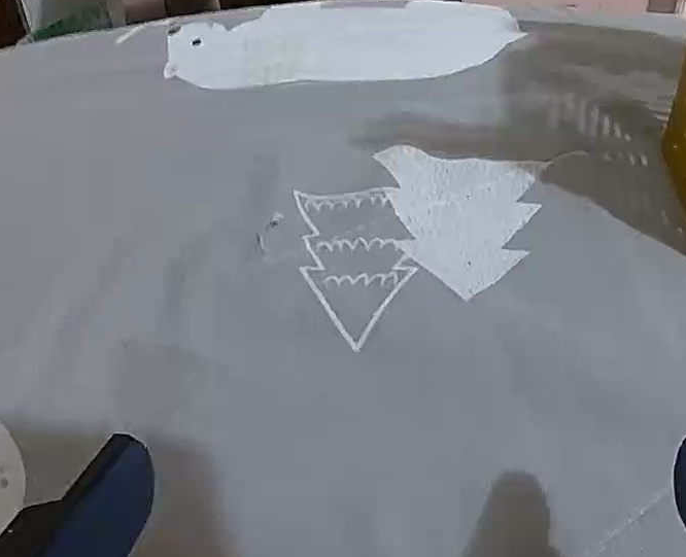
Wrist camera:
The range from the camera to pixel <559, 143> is 24 cm.
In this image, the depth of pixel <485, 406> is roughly 16 cm.
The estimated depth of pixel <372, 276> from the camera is 20 cm.
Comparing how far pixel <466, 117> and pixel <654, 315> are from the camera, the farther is pixel <466, 117>.
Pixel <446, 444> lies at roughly 16 cm from the camera.
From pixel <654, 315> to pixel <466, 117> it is 11 cm.
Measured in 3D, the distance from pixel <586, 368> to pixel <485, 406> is 3 cm.
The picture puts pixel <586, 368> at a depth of 17 cm.
